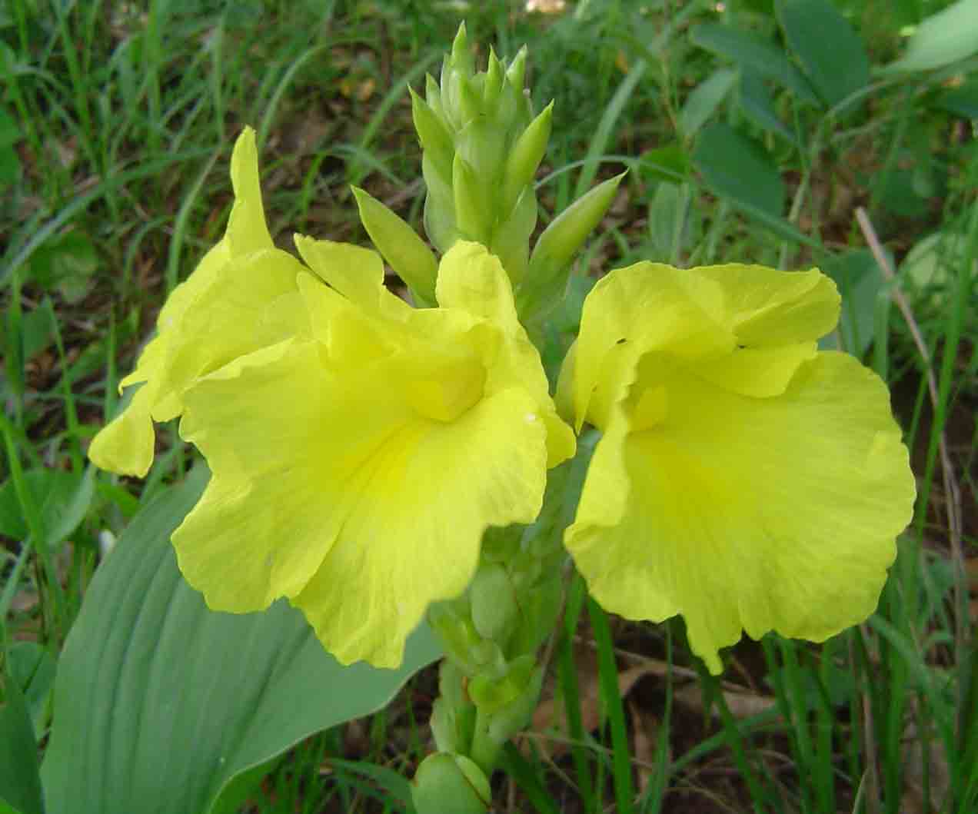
(1) Find the distance between the green bud cluster @ (496,174) and the camera. Use cm. Tell me briefly.
Solution: Close to 26.8 centimetres.
(2) Work out how far the yellow flower @ (370,451) is from the camera's viewpoint. Use cm. Tell me briefly.
Solution: Its depth is about 25.0 centimetres.
(3) Please tell me how long the yellow flower @ (370,451) is. Use cm. Tell me briefly.
Solution: Roughly 6.8 centimetres.
